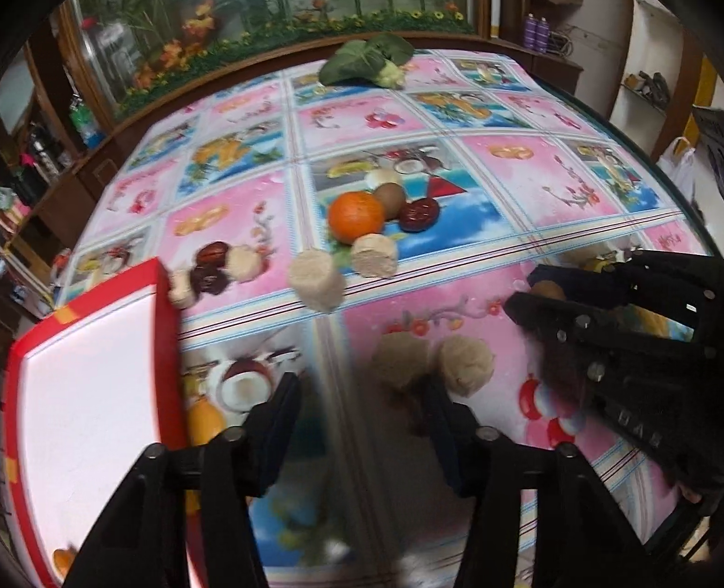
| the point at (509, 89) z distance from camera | 13.2 inches |
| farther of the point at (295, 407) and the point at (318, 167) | the point at (318, 167) |
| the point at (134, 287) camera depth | 6.1 inches |
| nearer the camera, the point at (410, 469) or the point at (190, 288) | the point at (410, 469) |
